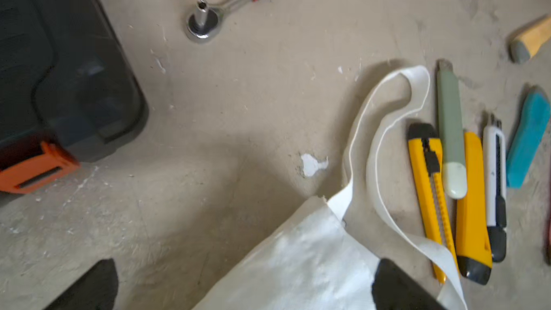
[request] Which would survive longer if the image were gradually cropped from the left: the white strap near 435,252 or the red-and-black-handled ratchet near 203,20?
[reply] The white strap
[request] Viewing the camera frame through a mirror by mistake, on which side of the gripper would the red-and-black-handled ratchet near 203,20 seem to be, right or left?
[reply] Right
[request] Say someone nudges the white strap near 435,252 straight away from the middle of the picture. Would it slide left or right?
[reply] Right
